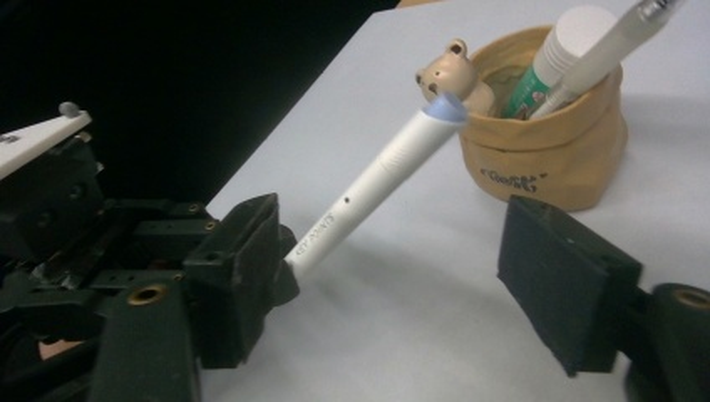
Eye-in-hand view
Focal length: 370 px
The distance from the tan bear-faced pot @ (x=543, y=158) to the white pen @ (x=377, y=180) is 102 mm.
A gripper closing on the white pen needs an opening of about 11 mm.
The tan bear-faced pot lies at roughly 172 mm from the camera.
